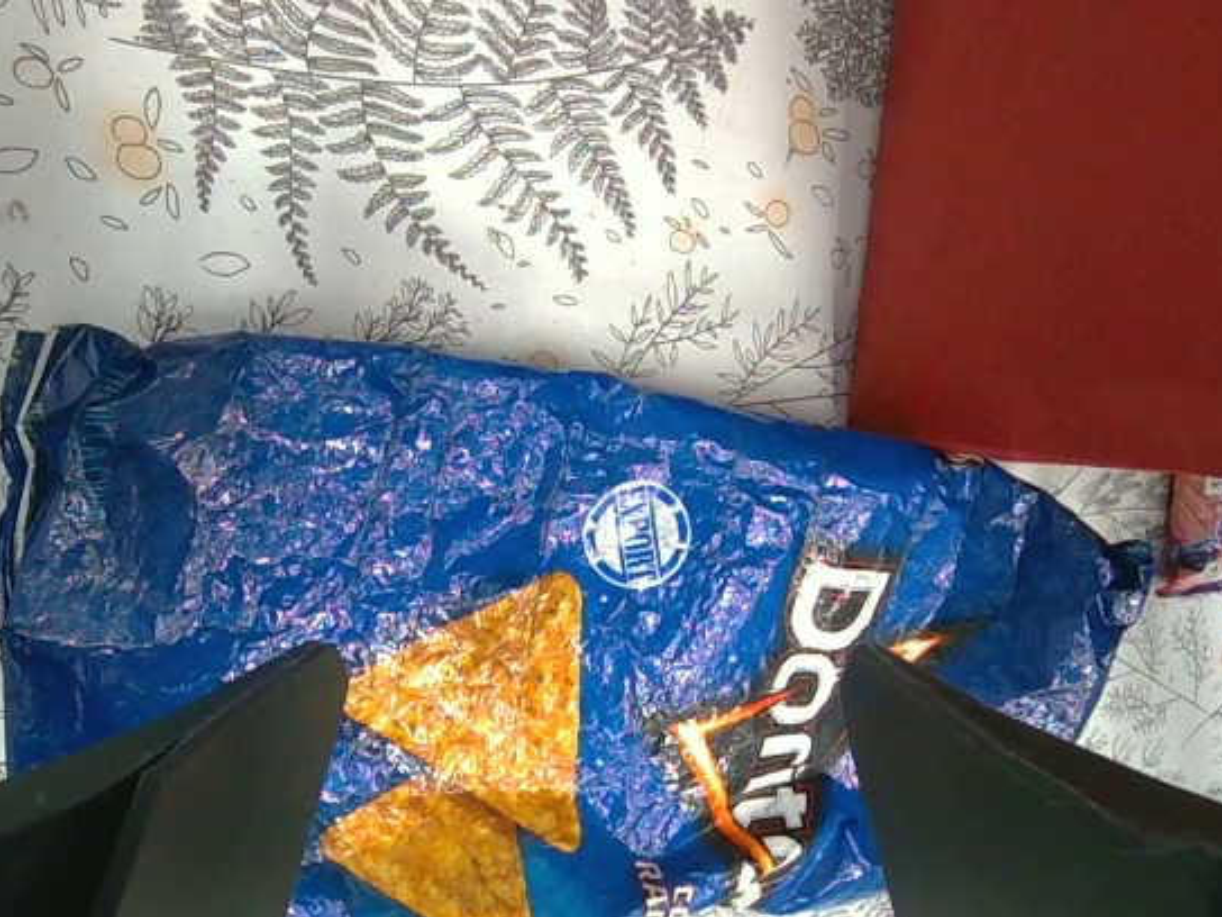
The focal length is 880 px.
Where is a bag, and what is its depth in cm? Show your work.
Position in the image: (594, 594)
Edges: (0, 606), (1095, 694)
Span in the image = sqrt((1095 - 0)^2 + (694 - 606)^2) = 1099 px
True span: about 28.1 cm
Distance = focal length * true span / span in the image = 880 * 28.1 / 1099 = 22.5 cm
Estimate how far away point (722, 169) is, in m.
0.253
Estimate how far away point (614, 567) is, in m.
0.230
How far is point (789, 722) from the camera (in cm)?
26.2
